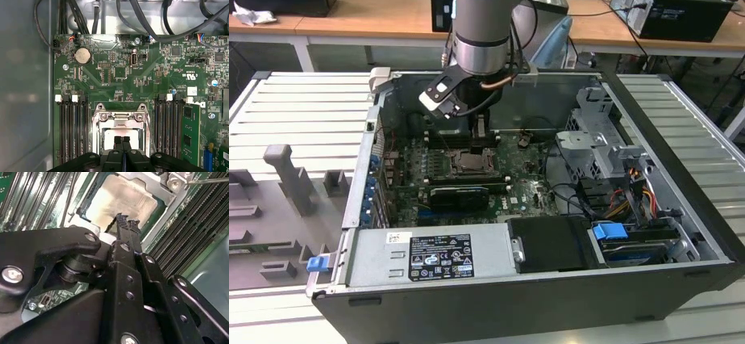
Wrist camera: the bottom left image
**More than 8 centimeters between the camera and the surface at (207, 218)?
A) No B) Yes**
B

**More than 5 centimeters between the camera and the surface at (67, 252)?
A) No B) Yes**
B

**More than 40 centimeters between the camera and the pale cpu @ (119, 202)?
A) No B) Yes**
A

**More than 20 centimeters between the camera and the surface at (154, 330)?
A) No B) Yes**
A

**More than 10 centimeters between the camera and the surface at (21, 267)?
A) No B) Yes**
A

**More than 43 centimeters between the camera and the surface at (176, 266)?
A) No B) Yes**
A

